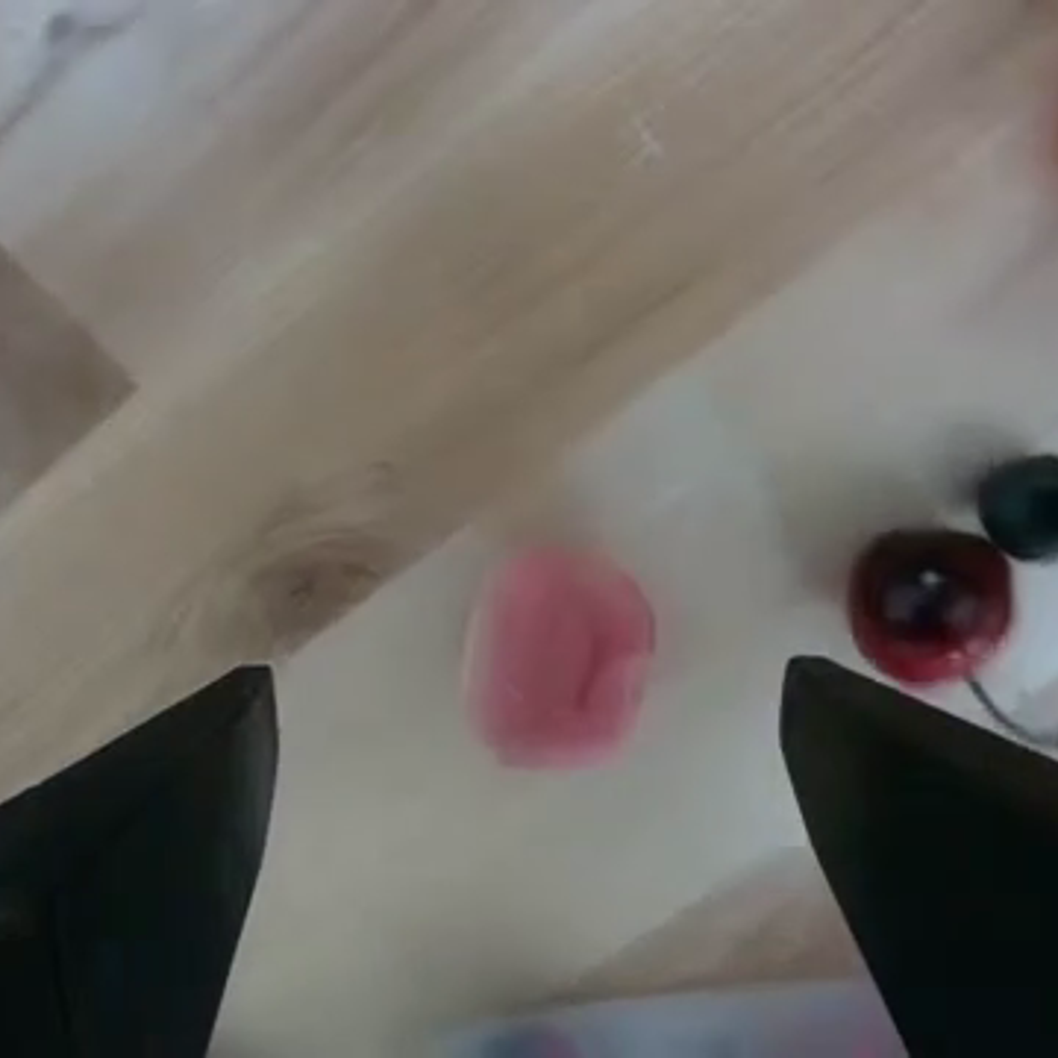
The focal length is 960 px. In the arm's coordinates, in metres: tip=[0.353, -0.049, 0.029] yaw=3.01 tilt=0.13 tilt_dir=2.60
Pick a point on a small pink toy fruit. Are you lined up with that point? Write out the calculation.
Small pink toy fruit: pixel (559, 653)
Where the gripper would land: (475, 563)
Offset right in the image ≈ 0.010 m
Offset up in the image ≈ -0.008 m
Image right, in the arm's axes = (cos(yaw), sin(yaw)) = (cos(3.01), sin(3.01)) = (-0.991, 0.131)
Image up, in the arm's axes = (-sin(yaw), cos(yaw)) = (-0.131, -0.991)
Move = offset right * image right + offset up * image up = 0.010 * (-0.991, 0.131) + (-0.008) * (-0.131, -0.991) = (-0.009, 0.009) m
Target = tip + move = (0.353, -0.049) + (-0.009, 0.009) = (0.344, -0.040) m
Distance to move = sqrt((-0.009)^2 + 0.009^2) = 0.013 m
Lined up (within 0.02 m)? 0.013 < 0.02, so yes
